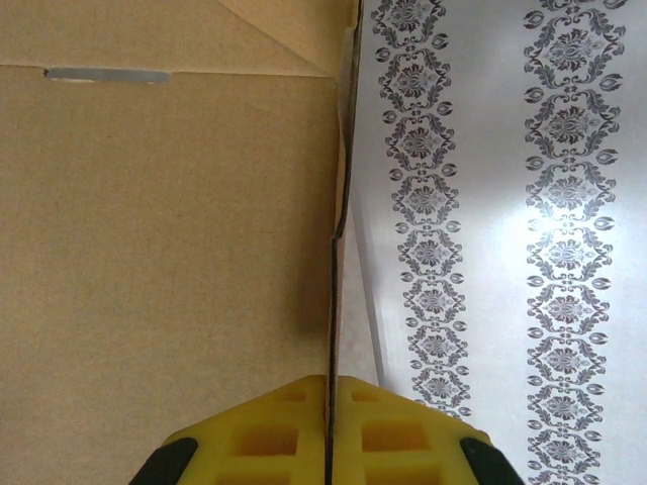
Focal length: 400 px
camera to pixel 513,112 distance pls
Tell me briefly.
I'd estimate 0.357 m.
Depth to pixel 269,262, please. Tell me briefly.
Looks like 0.115 m.
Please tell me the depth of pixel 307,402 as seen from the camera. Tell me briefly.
Its depth is about 0.077 m.
